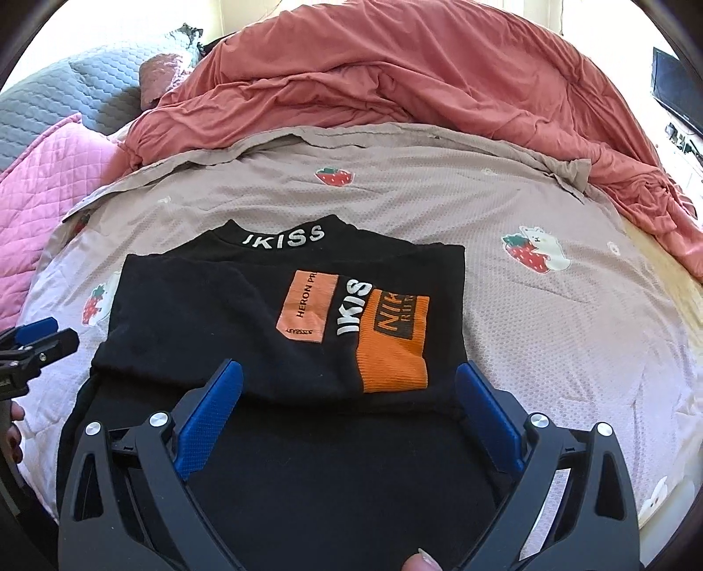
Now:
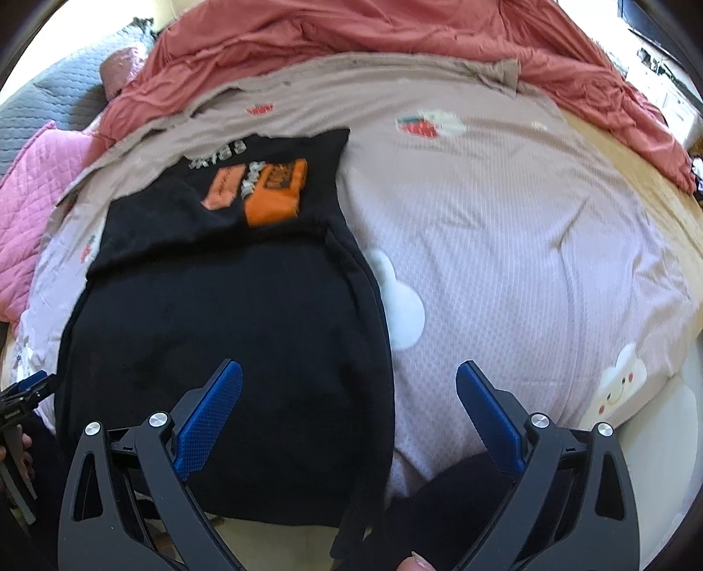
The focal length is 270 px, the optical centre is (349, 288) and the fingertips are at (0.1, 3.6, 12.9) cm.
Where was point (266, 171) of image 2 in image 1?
[374, 299]
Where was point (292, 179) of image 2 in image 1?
[413, 325]
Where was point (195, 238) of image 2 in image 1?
[274, 395]
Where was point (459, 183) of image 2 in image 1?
[573, 343]
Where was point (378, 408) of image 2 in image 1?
out of view
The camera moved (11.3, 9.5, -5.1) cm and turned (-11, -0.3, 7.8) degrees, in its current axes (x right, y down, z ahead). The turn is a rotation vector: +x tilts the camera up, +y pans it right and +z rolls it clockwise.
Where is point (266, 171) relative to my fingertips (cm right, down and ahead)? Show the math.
In image 1: (374, 299)
Lens distortion: too large to triangulate
Depth ≈ 27.4 cm
Right of the camera ≈ -9.3 cm
Down from the camera ≈ -13.3 cm
From the fingertips = (right, down, depth) − fingertips = (-9.3, -13.3, 27.4) − (0.1, 3.6, 12.9) = (-9.4, -16.9, 14.5) cm
Between the fingers? no
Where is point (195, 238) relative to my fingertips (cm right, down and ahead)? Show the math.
In image 1: (274, 395)
Lens distortion: too large to triangulate
Depth ≈ 23.4 cm
Right of the camera ≈ -15.3 cm
Down from the camera ≈ -5.0 cm
From the fingertips = (right, down, depth) − fingertips = (-15.3, -5.0, 23.4) − (0.1, 3.6, 12.9) = (-15.4, -8.6, 10.5) cm
Between the fingers? no
